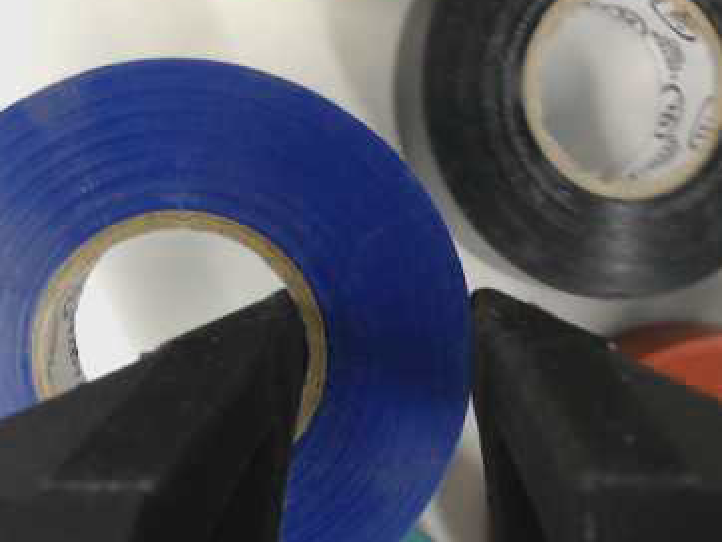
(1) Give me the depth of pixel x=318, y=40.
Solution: 22.2 centimetres.
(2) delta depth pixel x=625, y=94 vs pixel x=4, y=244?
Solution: 7.4 centimetres.
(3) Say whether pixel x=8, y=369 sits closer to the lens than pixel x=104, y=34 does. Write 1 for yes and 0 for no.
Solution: 1
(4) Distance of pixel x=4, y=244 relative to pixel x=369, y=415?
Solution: 5.0 centimetres.
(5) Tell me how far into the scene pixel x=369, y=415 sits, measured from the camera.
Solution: 16.4 centimetres.
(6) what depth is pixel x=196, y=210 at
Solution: 16.0 centimetres.
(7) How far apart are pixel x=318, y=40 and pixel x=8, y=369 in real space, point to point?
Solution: 8.8 centimetres.
